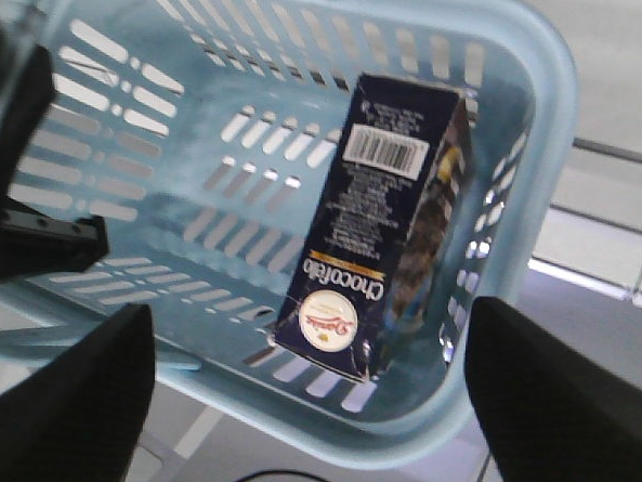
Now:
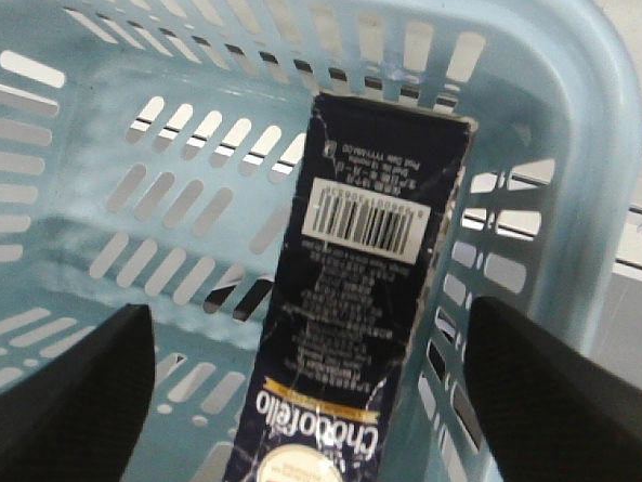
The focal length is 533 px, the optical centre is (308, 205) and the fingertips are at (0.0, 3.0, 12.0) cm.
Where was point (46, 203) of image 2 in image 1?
[157, 181]
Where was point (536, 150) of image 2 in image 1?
[518, 132]
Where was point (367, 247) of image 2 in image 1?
[384, 166]
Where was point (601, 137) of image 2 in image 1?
[549, 112]
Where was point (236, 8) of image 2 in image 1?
[314, 32]
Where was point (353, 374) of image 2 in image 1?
[369, 246]
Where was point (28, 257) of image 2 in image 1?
[140, 220]
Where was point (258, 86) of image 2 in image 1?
[326, 98]
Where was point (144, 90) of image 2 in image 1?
[240, 101]
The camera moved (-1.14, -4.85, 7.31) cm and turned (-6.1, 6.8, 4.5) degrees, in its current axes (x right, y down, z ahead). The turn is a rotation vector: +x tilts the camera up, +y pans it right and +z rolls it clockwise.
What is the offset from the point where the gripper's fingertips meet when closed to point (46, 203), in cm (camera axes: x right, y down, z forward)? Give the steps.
Same point in image 1: (157, 181)
Lens distortion: small
Without the rotation = (157, 181) rotated by (6.1, -6.8, -4.5) degrees = (80, 137)
Disparity in y = 137 − 203 = -66 px
Pixels from centre = 137 − 205 = -68 px
Depth = (focal length × move down − pixels from centre × move ahead) ÷ disparity = (533 × (-4.85) − (-68) × 7.31) ÷ (-66) = (-2585.05 − (-497.08)) ÷ (-66) = -2087.97 ÷ (-66) = 31.6 cm
Right of the camera = (x − centre x) × depth ÷ focal length = (46 − 308) × 31.6 ÷ 533 = -15.5 cm
Down from the camera = (y − centre y) × depth ÷ focal length = (203 − 205) × 31.6 ÷ 533 = -0.1 cm
Offset = (right, down, depth) − fingertips = (-15.5, -0.1, 31.6) − (0.0, 3.0, 12.0) = (-15.5, -3.1, 19.6) cm
Would the fingertips close on that exact spot? no
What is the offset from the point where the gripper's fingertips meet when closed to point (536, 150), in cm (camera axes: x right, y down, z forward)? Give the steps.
Same point in image 1: (518, 132)
Lens distortion: small
Without the rotation = (518, 132) rotated by (6.1, -6.8, -4.5) degrees = (443, 63)
Disparity in x = 443 − 536 = -93 px
Pixels from centre = 443 − 308 = 135 px
Depth = (focal length × move right − pixels from centre × move ahead) ÷ disparity = (533 × (-1.14) − 135 × 7.31) ÷ (-93) = (-607.62 − 986.85) ÷ (-93) = -1594.47 ÷ (-93) = 17.1 cm
Right of the camera = (x − centre x) × depth ÷ focal length = (536 − 308) × 17.1 ÷ 533 = 7.3 cm
Down from the camera = (y − centre y) × depth ÷ focal length = (150 − 205) × 17.1 ÷ 533 = -1.8 cm
Offset = (right, down, depth) − fingertips = (7.3, -1.8, 17.1) − (0.0, 3.0, 12.0) = (7.3, -4.8, 5.1) cm
Would the fingertips close on that exact spot? no
